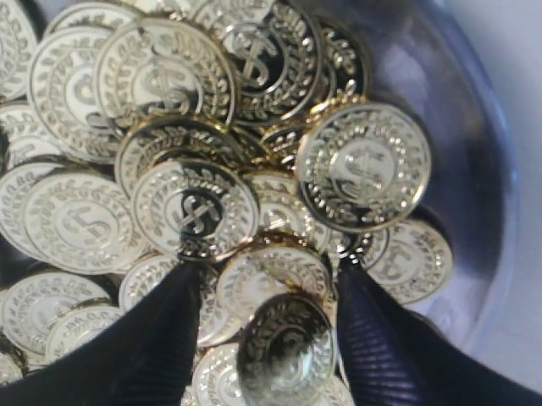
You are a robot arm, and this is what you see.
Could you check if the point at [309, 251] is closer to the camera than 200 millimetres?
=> Yes.
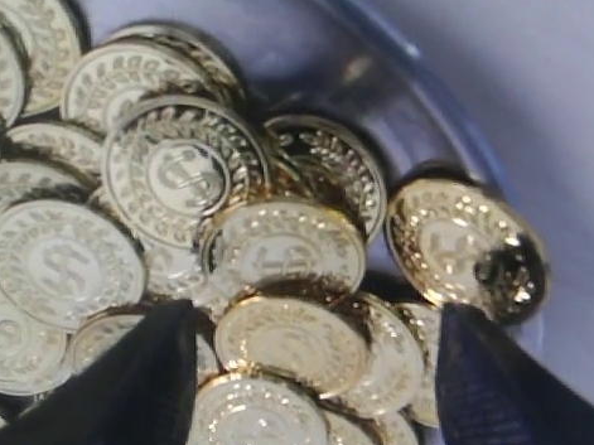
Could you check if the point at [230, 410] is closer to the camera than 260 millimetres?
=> Yes.
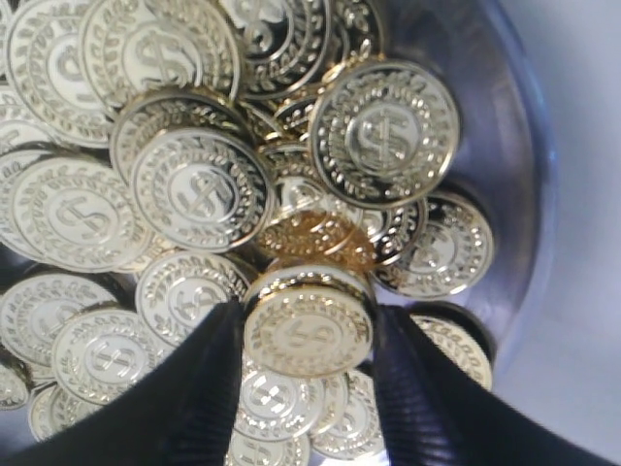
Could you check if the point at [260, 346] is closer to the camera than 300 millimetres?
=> Yes.
